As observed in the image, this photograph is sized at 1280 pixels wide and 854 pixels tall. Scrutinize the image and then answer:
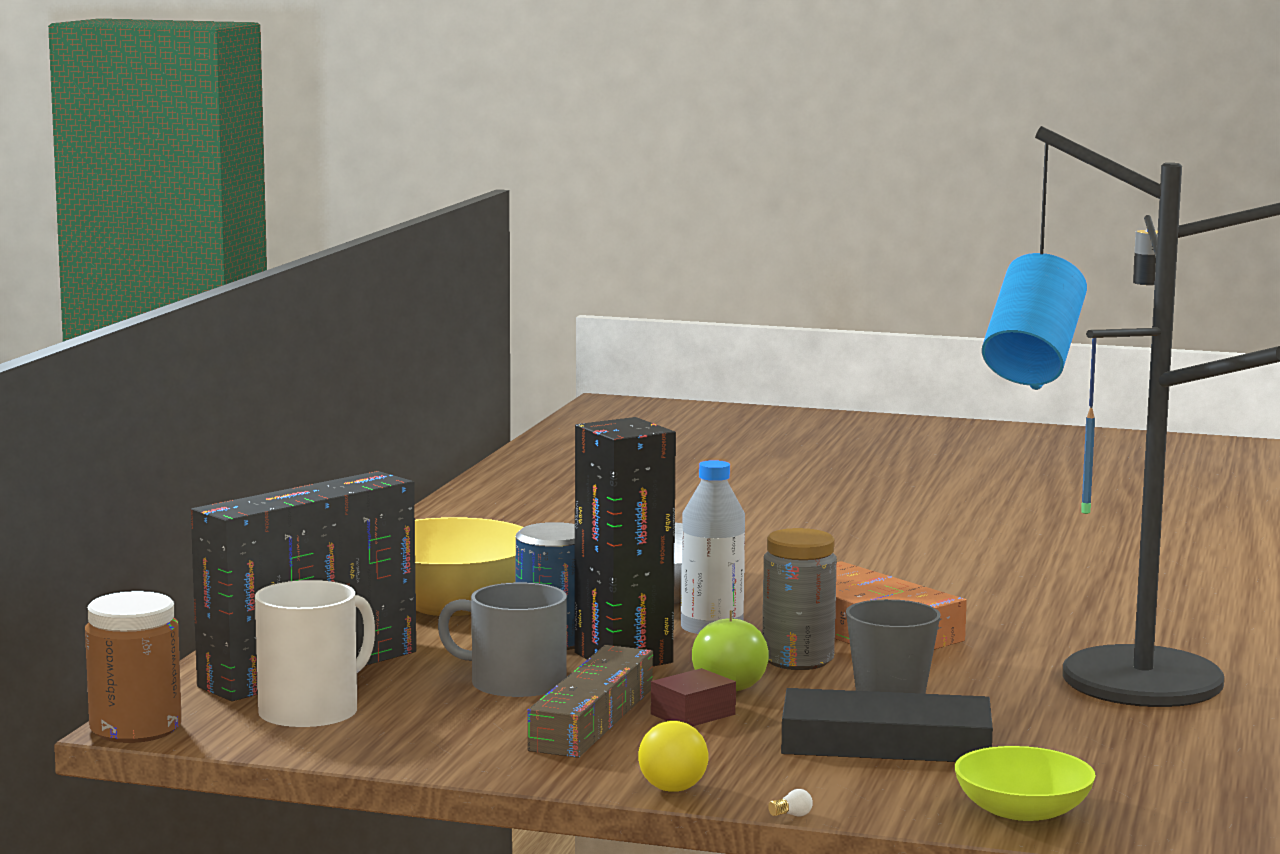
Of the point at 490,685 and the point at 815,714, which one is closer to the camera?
the point at 815,714

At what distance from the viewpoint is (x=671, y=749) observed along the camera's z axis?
1.908 m

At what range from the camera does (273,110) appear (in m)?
4.707

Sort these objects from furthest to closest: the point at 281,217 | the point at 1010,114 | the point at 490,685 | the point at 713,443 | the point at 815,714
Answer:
the point at 1010,114, the point at 281,217, the point at 713,443, the point at 490,685, the point at 815,714

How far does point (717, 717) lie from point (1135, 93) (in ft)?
12.080

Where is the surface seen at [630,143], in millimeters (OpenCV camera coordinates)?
(-20, -595, 5017)

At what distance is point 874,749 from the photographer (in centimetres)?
201.2

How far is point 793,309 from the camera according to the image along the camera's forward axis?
524.8 cm

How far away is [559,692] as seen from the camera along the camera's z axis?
205.8 centimetres

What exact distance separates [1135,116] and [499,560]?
3492 mm

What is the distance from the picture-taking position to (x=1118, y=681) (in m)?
2.173

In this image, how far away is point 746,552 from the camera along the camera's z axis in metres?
2.637

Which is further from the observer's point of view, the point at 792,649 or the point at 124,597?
the point at 792,649

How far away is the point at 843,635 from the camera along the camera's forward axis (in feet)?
7.625

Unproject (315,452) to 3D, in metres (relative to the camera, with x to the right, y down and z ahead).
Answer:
(-0.385, 0.030, 2.834)

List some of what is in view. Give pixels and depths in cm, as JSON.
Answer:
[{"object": "bulb", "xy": [792, 804], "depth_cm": 187.5}, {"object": "box", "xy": [589, 701], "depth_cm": 203.6}]

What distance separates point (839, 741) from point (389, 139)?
2999mm

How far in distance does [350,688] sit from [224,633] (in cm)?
12.9
